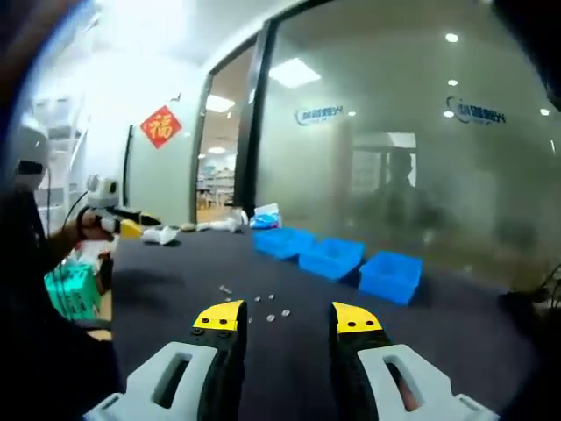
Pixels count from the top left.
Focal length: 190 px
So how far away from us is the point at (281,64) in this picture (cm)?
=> 81.6 centimetres
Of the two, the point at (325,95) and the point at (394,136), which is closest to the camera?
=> the point at (394,136)
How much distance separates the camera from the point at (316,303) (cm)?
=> 29.6 centimetres
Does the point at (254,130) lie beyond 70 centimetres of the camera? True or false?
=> true
